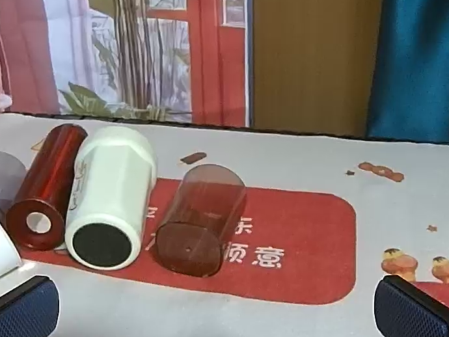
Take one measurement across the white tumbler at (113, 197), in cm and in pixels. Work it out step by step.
True size ≈ 7.1 cm
Edges: (72, 189), (147, 205)
Size in pixels = √((147 − 72)² + (205 − 189)²) = 77 px
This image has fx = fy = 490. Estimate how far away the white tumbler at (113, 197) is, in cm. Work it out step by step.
Depth = focal length × true size / size in pixels = 490 × 7.1 / 77 = 45.2 cm
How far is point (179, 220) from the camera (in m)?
0.428
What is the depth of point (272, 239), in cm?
47.6
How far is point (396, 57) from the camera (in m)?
0.593
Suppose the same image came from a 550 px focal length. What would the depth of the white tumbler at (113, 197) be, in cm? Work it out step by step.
Depth = focal length × true size / size in pixels = 550 × 7.1 / 77 = 50.7 cm
